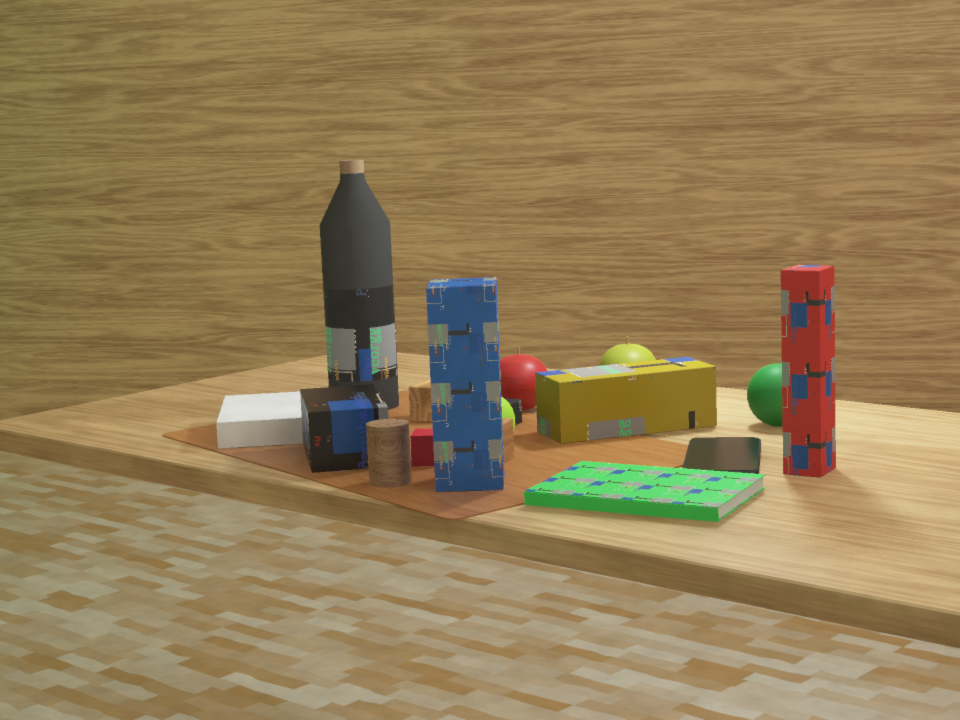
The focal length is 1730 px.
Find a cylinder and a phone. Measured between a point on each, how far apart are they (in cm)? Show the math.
Cylinder: at (389, 453), depth ≈ 175.1 cm
Phone: at (724, 454), depth ≈ 181.2 cm
Difference in the image plane ≈ 34.8 cm
Depth difference = 181.2 - 175.1 = 6.1 cm
Distance = sqrt(difference in the image plane^2 + depth difference^2) = sqrt(34.8^2 + 6.1^2) = 35.3 cm
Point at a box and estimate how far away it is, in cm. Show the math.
Location: (625, 399)
Edges: (536, 409), (715, 391)
Apparent size = sqrt((715 - 536)^2 + (409 - 391)^2) = 180 px
Real size ≈ 20.6 cm
Distance = focal length * real size / apparent size = 1730 * 20.6 / 180 = 198.0 cm
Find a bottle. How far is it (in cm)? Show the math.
Location: (358, 287)
Edges: (323, 286), (392, 283)
Apparent size = sqrt((392 - 323)^2 + (286 - 283)^2) = 69 px
Real size ≈ 8.5 cm
Distance = focal length * real size / apparent size = 1730 * 8.5 / 69 = 213.1 cm
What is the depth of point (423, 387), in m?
2.070
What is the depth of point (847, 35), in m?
4.811
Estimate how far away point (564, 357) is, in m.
5.155
